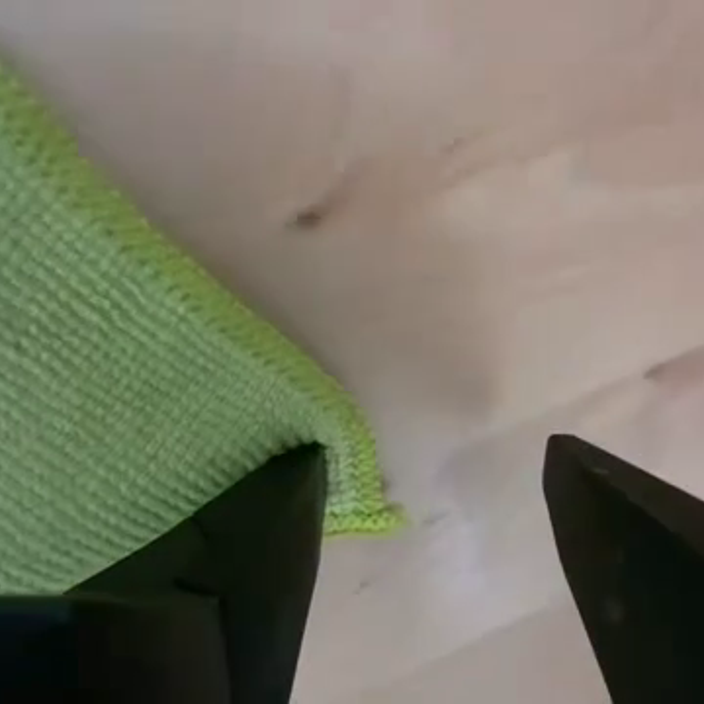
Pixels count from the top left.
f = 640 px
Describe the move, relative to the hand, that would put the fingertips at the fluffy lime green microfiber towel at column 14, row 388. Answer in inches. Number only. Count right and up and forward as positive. [-2.3, 0.9, -0.7]
